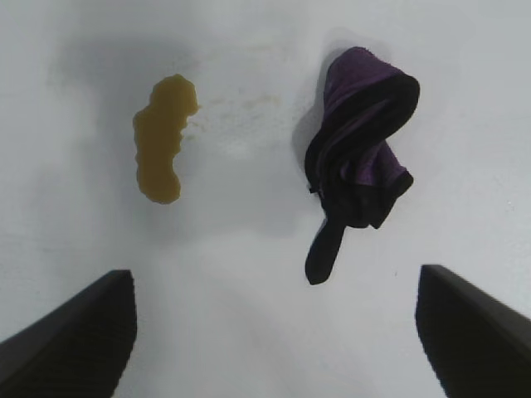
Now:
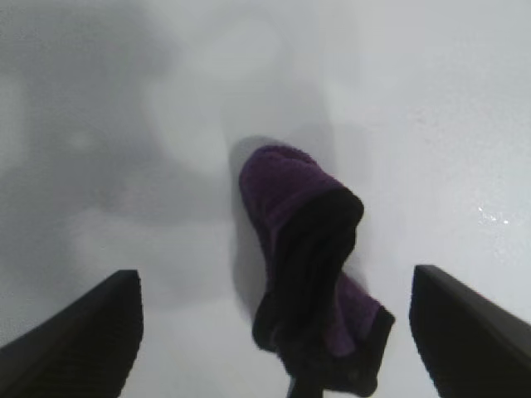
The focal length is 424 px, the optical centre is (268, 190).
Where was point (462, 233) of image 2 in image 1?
[480, 201]
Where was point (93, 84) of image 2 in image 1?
[246, 77]
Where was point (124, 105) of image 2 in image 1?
[263, 93]
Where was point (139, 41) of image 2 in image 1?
[280, 53]
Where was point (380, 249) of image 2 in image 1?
[421, 206]
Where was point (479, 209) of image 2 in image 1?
[493, 186]
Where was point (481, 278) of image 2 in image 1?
[490, 234]
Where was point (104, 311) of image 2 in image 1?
on the gripper
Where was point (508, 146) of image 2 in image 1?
[517, 145]
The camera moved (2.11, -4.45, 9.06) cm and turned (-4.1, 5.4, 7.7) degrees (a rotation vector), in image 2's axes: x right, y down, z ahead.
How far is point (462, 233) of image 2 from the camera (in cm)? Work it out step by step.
Same point in image 1: (480, 201)
Lens distortion: small
Without the rotation = (480, 201) rotated by (4.1, -5.4, -7.7) degrees = (430, 146)
Disparity in y = 146 - 233 = -87 px
Pixels from centre = 146 - 190 = -44 px
Depth = (focal length × move down - pixels from centre × move ahead) / disparity = (424 × (-4.45) - (-44) × 9.06) / (-87) = (-1886.8 - (-398.64)) / (-87) = -1488.16 / (-87) = 17.1 cm
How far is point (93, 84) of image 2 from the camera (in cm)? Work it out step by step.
Same point in image 1: (246, 77)
Lens distortion: small
Without the rotation = (246, 77) rotated by (4.1, -5.4, -7.7) degrees = (187, 49)
Disparity in x = 187 - 93 = 94 px
Pixels from centre = 187 - 268 = -81 px
Depth = (focal length × move right - pixels from centre × move ahead) / disparity = (424 × 2.11 - (-81) × 9.06) / 94 = (894.64 - (-733.86)) / 94 = 1628.5 / 94 = 17.3 cm
